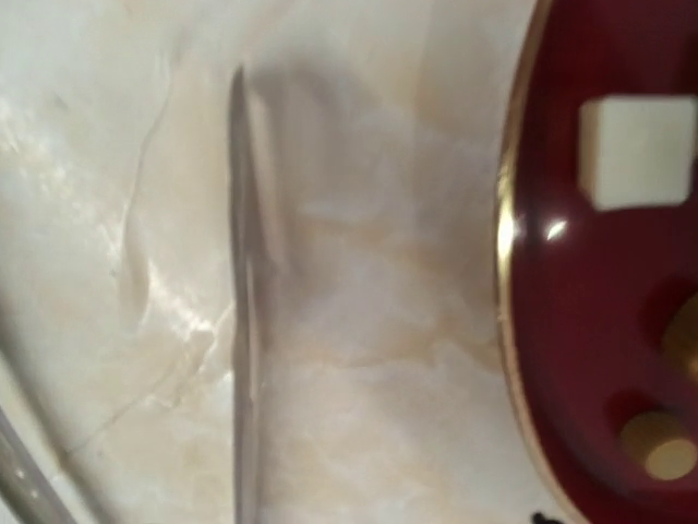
the plate near x=579, y=328 camera range: 15.5 cm
the white cube near x=636, y=149 camera range: 12.1 cm
the point at x=462, y=221 camera range: 14.6 cm
the point at x=310, y=336 camera range: 15.4 cm
the point at x=362, y=344 camera range: 15.6 cm
